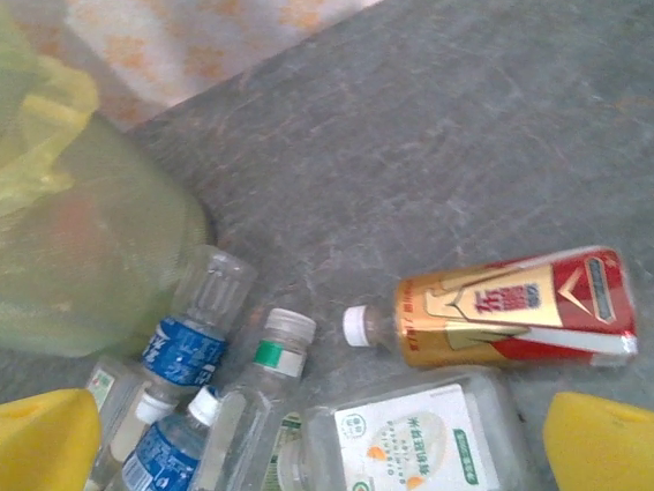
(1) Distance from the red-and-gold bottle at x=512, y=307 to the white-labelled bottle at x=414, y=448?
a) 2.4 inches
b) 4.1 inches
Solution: b
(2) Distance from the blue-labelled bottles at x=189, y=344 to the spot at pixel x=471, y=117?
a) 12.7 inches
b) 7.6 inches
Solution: a
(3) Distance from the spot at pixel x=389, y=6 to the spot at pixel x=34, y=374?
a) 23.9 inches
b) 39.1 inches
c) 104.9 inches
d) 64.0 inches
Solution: a
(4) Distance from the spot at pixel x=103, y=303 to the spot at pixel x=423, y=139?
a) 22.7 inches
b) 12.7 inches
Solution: b
